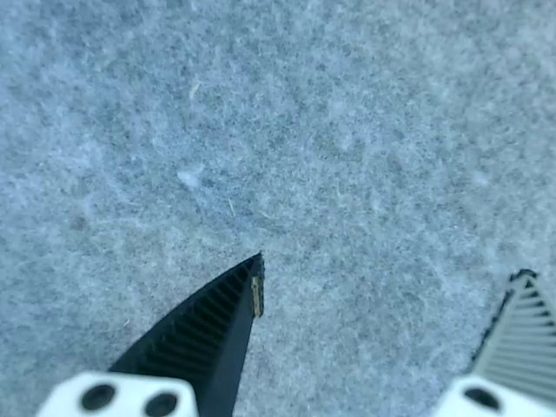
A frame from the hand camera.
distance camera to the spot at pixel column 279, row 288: 0.148 m.
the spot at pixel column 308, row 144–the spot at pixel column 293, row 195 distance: 0.019 m.
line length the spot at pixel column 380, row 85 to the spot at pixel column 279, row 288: 0.082 m.
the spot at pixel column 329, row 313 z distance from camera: 0.154 m.
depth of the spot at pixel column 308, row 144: 0.139 m.
